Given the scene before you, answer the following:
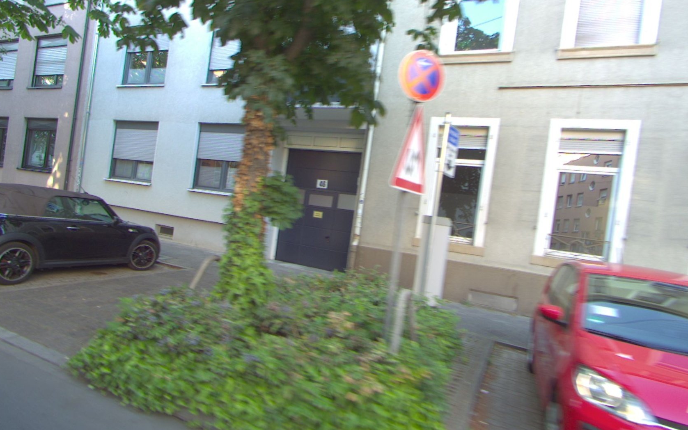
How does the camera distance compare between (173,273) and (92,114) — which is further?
(92,114)

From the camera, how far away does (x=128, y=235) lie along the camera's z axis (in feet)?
25.2

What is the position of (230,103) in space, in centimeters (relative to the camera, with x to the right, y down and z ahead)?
(-90, -85, 320)

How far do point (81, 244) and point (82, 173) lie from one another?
832cm

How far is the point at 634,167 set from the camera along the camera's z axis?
7636mm

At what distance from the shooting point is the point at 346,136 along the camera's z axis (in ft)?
34.4

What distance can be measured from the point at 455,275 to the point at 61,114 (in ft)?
47.7

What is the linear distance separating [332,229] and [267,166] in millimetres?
6775

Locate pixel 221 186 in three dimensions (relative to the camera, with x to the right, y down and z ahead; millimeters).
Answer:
(-3478, -777, 11435)

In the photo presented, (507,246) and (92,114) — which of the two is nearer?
(507,246)

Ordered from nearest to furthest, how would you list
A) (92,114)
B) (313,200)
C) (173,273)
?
(173,273) → (313,200) → (92,114)

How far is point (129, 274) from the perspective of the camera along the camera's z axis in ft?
25.0

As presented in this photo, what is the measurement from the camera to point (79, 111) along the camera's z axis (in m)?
14.0

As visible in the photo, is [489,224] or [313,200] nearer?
[489,224]

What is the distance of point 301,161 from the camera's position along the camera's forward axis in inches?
437

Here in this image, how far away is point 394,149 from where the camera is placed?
373 inches

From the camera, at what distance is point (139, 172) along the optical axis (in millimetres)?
12968

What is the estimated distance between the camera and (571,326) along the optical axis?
326cm

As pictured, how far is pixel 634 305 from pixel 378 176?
580 cm

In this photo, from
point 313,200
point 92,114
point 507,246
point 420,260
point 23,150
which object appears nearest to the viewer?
point 420,260

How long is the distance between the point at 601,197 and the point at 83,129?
19954 millimetres

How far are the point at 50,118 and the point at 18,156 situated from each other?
7.36 feet

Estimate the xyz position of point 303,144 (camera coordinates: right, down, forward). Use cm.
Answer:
(-110, -184, 1102)
